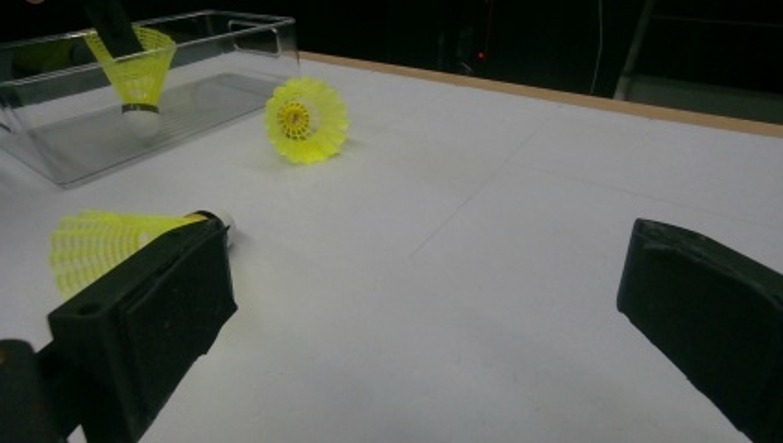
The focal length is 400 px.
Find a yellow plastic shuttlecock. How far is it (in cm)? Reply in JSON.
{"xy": [305, 119], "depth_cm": 32.8}
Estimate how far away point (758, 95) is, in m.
1.216
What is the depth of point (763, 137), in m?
0.340
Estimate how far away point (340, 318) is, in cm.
18.8
